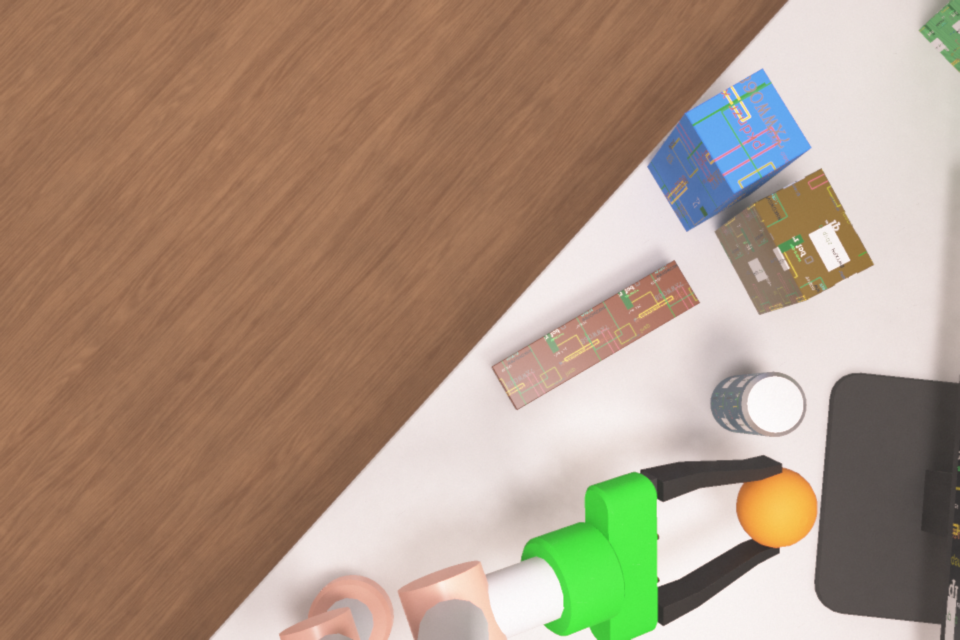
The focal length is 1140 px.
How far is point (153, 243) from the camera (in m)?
1.799
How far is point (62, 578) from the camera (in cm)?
176.2
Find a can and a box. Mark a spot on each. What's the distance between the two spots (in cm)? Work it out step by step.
Can: at (759, 404), depth ~ 92.4 cm
Box: at (726, 150), depth ~ 87.1 cm
Difference across the image ~ 20.1 cm
Depth difference = 92.4 - 87.1 = 5.3 cm
Straight-line distance = sqrt(difference across the image**2 + depth difference**2) = sqrt(20.1**2 + 5.3**2) = 20.8 cm
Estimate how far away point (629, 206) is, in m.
1.071
